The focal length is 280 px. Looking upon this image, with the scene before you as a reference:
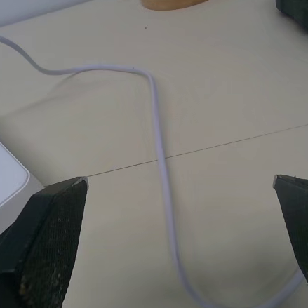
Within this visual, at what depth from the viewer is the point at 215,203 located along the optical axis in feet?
0.54

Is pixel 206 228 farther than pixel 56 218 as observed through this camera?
Yes

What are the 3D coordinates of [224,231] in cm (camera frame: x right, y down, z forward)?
(3.9, 4.3, 15.1)

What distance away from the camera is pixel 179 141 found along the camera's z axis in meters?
0.21

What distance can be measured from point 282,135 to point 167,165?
0.08m

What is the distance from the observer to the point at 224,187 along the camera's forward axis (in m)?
0.17

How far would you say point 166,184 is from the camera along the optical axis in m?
0.18

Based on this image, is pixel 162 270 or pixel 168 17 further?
pixel 168 17

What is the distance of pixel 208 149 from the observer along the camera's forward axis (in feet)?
0.65

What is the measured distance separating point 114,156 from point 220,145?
0.08 meters

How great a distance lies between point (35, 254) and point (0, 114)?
278 mm

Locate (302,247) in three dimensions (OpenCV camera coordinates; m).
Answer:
(0.045, 0.028, 0.081)

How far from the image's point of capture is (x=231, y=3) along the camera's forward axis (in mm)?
365

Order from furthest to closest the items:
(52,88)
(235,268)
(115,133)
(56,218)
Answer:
(52,88)
(115,133)
(235,268)
(56,218)

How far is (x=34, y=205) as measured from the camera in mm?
72

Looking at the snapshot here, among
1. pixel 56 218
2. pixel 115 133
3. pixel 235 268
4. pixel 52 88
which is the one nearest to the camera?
pixel 56 218

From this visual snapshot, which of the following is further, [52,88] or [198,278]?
[52,88]

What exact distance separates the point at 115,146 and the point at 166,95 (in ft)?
0.23

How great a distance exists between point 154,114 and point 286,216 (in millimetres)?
157

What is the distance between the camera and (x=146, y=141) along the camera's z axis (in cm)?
21.6

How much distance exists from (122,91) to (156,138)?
8.1 centimetres

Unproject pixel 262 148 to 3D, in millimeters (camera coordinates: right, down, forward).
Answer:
(74, -4, 187)

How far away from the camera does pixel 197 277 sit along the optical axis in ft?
0.45
